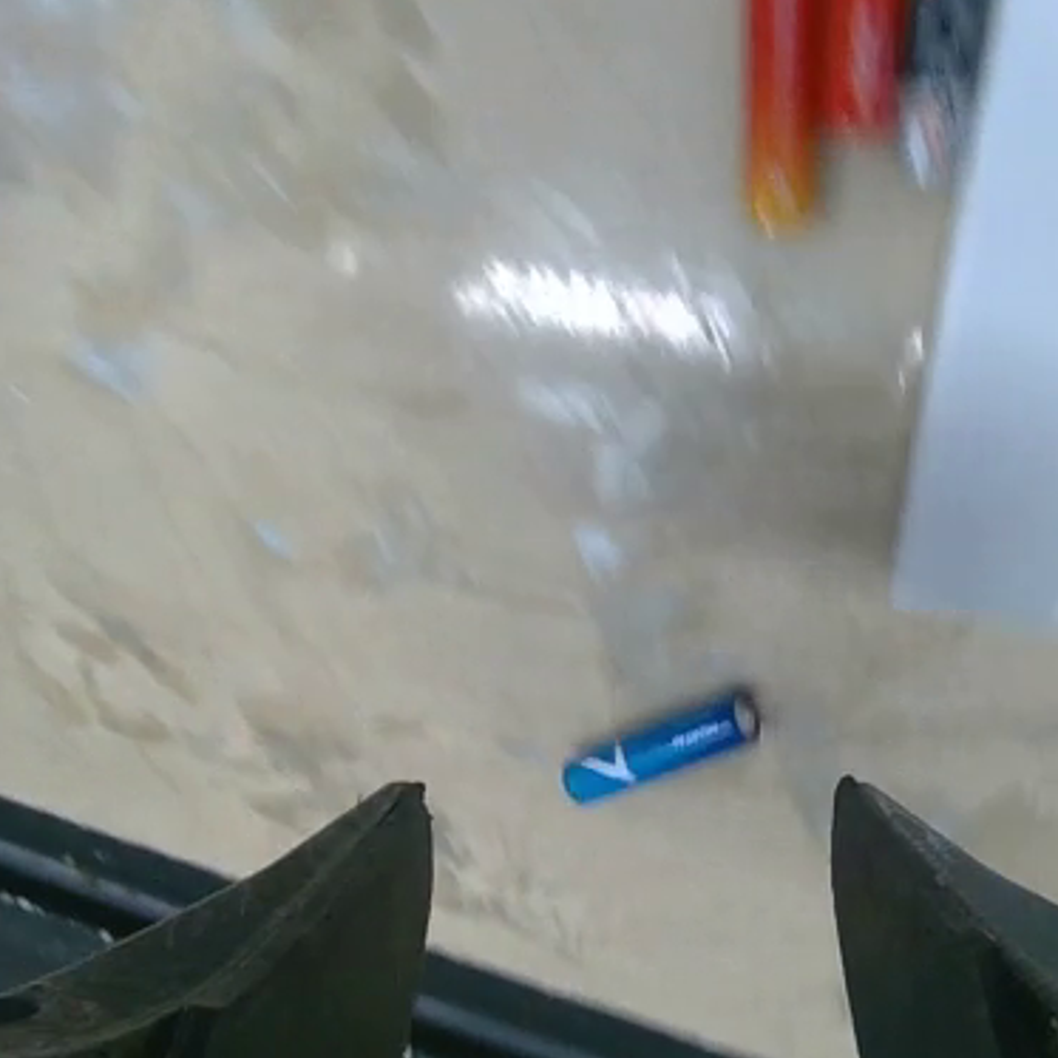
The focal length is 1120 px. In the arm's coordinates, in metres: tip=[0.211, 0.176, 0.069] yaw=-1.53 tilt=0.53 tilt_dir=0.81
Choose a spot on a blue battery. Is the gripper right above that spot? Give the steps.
Blue battery: pixel (713, 727)
Going straight down, the gripper lands at: (764, 612)
Offset right in the picture ≈ -0.007 m
Offset up in the picture ≈ -0.024 m
Picture right, in the arm's axes = (cos(yaw), sin(yaw)) = (cos(-1.53), sin(-1.53)) = (0.041, -0.999)
Picture up, in the arm's axes = (-sin(yaw), cos(yaw)) = (0.999, 0.041)
Move = offset right × picture right + offset up × picture up = -0.007 × (0.041, -0.999) + (-0.024) × (0.999, 0.041) = (-0.024, 0.006) m
New position = tip + move = (0.211, 0.176) + (-0.024, 0.006) = (0.187, 0.182) m
Distance to move = √((-0.024)² + 0.006²) = 0.025 m
Lined up (within 0.02 m)? 0.025 ≥ 0.02, so no
